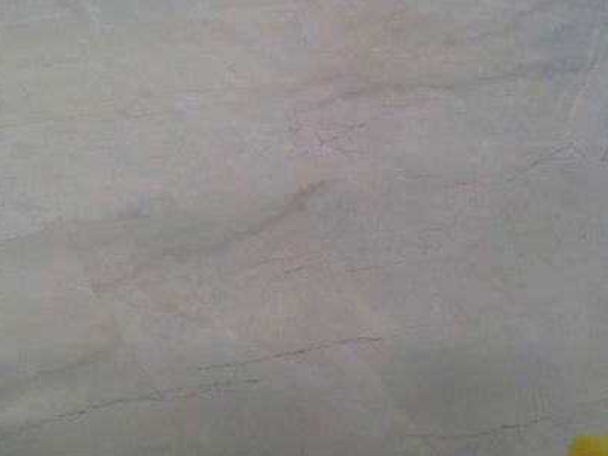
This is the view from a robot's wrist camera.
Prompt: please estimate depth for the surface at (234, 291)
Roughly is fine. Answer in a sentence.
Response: It's 20 cm away.

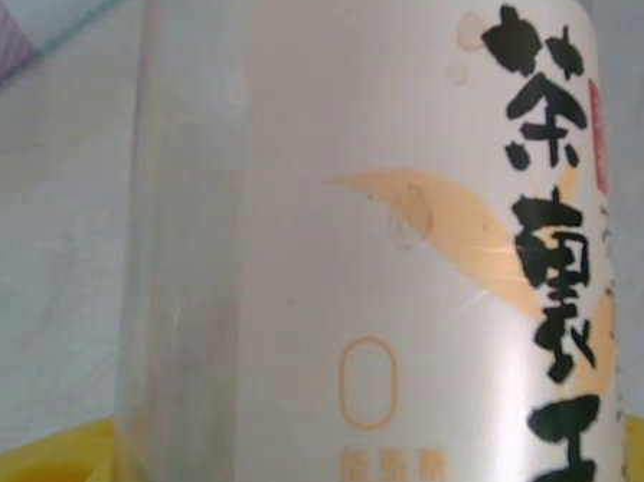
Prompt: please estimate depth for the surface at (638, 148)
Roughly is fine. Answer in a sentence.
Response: It's 43 cm away.

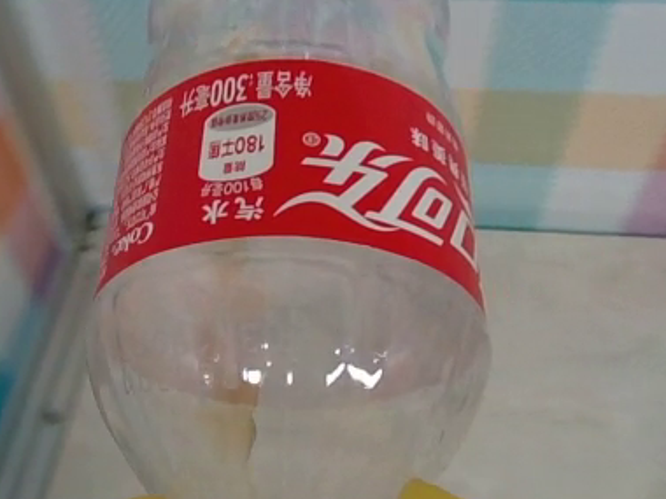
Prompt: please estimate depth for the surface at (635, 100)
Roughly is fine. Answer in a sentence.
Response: It's 64 cm away.

